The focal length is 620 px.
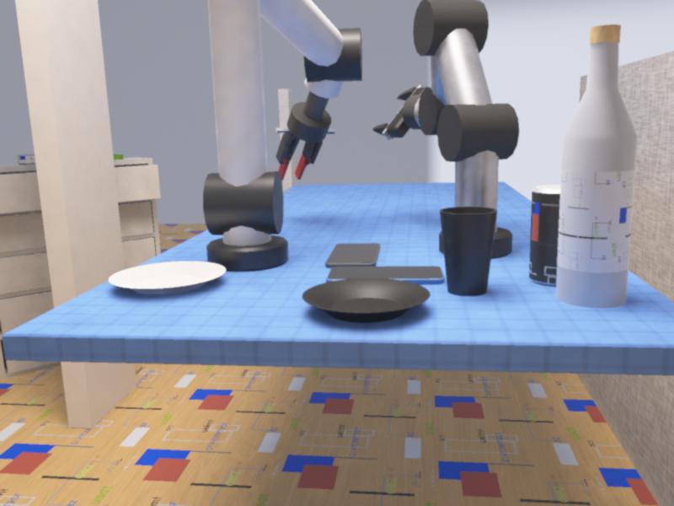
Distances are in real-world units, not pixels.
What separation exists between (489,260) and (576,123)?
18.3 cm

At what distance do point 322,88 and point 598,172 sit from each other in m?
0.640

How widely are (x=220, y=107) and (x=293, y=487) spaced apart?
96.2cm

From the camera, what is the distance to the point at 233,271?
90.8 cm

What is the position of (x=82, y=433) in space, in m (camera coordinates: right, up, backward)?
(-0.724, -0.513, -1.765)

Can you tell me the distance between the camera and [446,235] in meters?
0.744

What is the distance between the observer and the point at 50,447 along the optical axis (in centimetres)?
169.5

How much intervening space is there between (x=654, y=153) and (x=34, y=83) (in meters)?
1.518

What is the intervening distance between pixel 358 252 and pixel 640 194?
856 millimetres

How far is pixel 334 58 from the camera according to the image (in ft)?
3.668

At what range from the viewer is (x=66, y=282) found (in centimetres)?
170.3

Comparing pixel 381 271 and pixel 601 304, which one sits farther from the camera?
pixel 381 271

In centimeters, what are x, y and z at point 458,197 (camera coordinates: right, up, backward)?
(18.9, 8.5, -96.2)

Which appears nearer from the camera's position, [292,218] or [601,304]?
[601,304]

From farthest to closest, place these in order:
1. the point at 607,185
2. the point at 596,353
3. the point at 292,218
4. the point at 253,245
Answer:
1. the point at 292,218
2. the point at 253,245
3. the point at 607,185
4. the point at 596,353

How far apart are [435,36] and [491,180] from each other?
0.245m

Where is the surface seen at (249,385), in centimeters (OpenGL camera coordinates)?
(-28.9, -44.0, -205.9)

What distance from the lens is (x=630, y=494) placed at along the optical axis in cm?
140.8

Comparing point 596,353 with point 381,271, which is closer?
point 596,353

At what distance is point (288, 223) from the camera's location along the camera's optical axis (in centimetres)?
135.1

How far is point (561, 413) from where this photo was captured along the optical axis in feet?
5.913

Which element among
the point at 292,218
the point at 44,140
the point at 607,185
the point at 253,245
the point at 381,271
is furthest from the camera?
the point at 44,140

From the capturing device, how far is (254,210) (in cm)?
90.0
